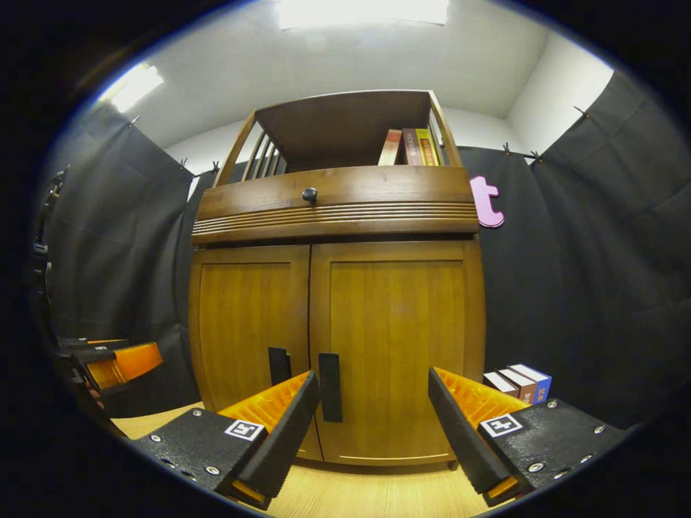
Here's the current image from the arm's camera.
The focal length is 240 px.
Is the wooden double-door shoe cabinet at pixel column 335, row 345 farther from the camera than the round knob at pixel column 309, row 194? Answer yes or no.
No.

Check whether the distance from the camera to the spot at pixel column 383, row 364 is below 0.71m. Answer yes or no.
Yes.

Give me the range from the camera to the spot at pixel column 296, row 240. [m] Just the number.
0.40

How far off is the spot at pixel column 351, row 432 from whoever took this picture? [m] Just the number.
0.29

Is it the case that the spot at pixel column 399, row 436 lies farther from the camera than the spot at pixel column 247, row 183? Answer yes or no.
No.

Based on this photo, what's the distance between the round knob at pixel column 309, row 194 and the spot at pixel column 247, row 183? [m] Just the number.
0.18

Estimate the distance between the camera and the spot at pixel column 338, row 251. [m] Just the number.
0.38

